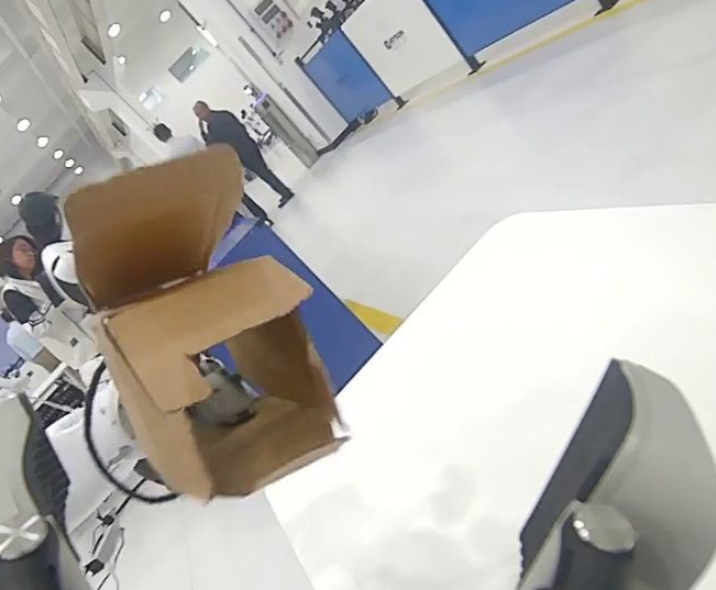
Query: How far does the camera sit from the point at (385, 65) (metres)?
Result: The point at (385, 65) sits about 5.529 m away.
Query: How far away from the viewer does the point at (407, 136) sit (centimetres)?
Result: I'd estimate 486.8 cm.
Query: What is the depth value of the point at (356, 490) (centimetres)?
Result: Roughly 62.9 cm.
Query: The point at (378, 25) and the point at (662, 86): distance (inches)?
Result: Approximately 134.5 in.
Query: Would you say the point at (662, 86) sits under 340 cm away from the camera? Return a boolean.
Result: true
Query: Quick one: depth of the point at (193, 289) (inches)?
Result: That's 8.5 in.
